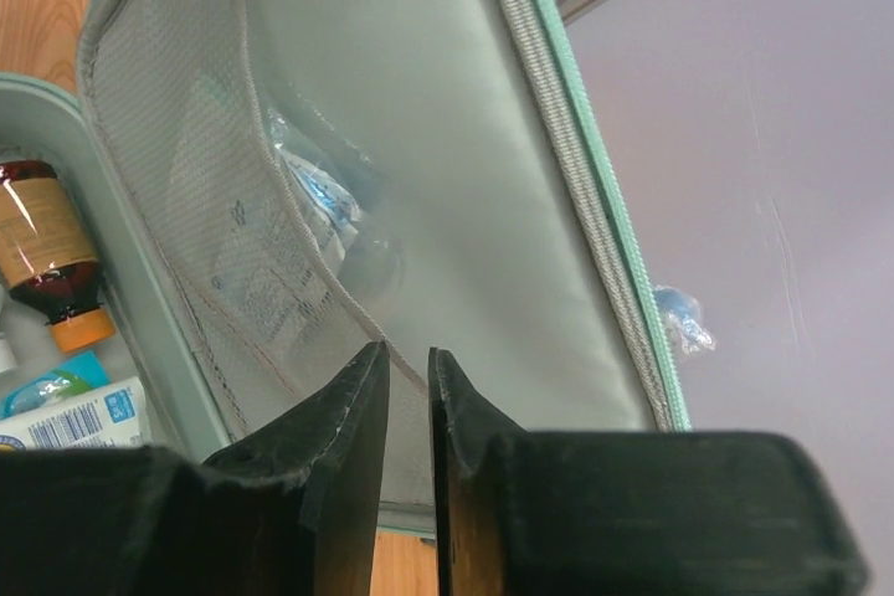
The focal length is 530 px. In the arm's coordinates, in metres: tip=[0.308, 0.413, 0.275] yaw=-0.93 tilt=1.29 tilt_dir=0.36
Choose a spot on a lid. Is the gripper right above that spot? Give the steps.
Lid: pixel (87, 328)
Going straight down, the gripper lands at: (161, 410)
Gap right in the picture ≈ -0.044 m
Gap up in the picture ≈ 0.039 m
Picture right, in the arm's axes = (cos(yaw), sin(yaw)) = (cos(-0.93), sin(-0.93)) = (0.598, -0.802)
Picture up, in the arm's axes = (-sin(yaw), cos(yaw)) = (0.802, 0.598)
Move = gap right × picture right + gap up × picture up = -0.044 × (0.598, -0.802) + 0.039 × (0.802, 0.598) = (0.005, 0.059) m
New position = tip + move = (0.308, 0.413) + (0.005, 0.059) = (0.313, 0.472) m
Length of the move = √(0.005² + 0.059²) = 0.059 m
Lined up (within 0.02 m)? 0.059 ≥ 0.02, so no
